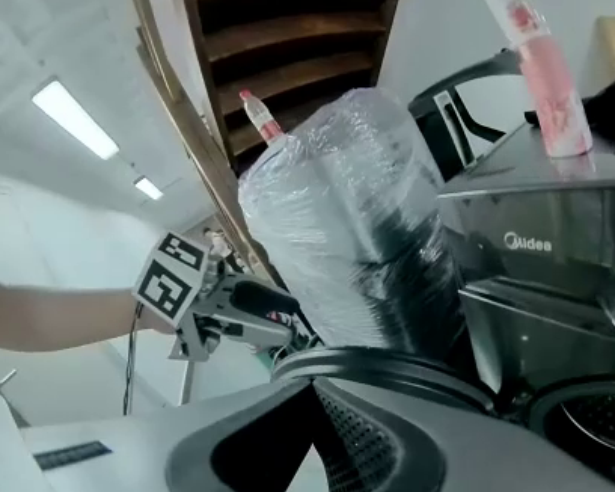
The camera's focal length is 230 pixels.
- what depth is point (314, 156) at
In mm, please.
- 517 mm
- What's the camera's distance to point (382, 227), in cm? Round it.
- 55 cm
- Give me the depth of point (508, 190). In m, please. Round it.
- 0.16 m
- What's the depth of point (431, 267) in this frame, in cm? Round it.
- 60 cm
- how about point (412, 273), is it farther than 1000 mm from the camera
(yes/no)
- no
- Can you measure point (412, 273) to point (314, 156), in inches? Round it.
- 16 in
